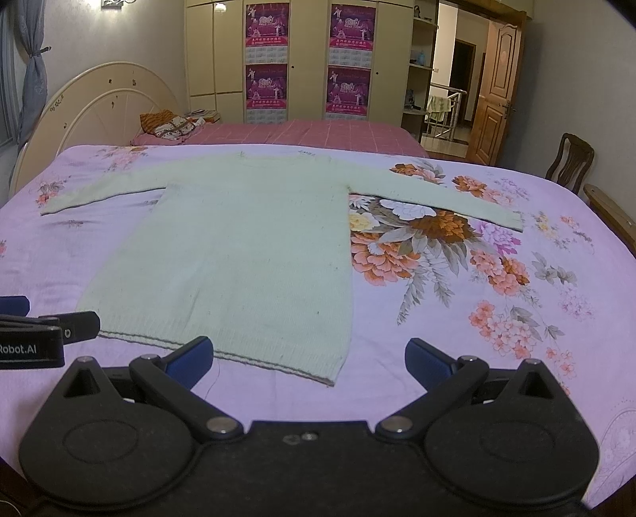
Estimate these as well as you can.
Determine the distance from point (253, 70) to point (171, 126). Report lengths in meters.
Approx. 1.03 m.
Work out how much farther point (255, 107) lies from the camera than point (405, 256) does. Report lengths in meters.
Approx. 2.04 m.
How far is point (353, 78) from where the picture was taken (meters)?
Approx. 2.27 m.
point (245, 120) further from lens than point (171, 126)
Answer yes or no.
Yes.
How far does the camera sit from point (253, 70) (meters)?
Approx. 2.22 m.
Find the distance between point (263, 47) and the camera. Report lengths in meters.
Approx. 2.07 m.
